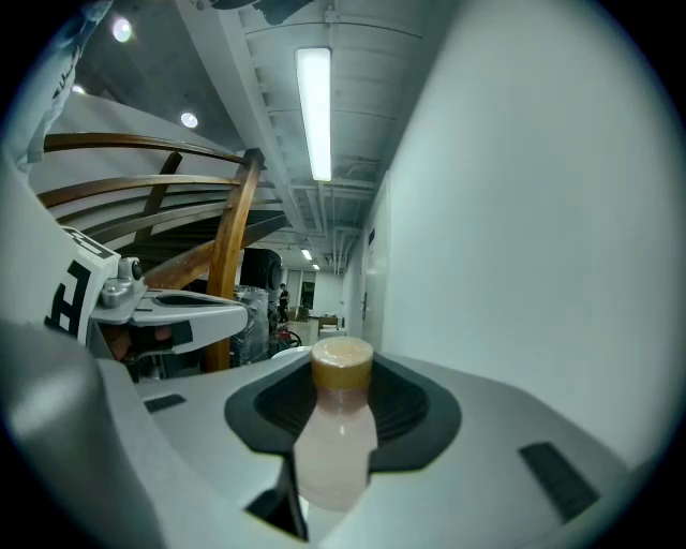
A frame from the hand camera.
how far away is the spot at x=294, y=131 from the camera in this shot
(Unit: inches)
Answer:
approximately 39 in
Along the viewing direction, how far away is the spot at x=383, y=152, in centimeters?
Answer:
approximately 113 cm
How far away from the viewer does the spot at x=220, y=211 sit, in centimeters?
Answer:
approximately 78 cm
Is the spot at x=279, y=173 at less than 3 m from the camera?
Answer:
yes
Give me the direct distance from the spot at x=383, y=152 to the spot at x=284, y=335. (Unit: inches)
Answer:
approximately 82 in
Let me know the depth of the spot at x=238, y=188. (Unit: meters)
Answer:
approximately 0.89 m
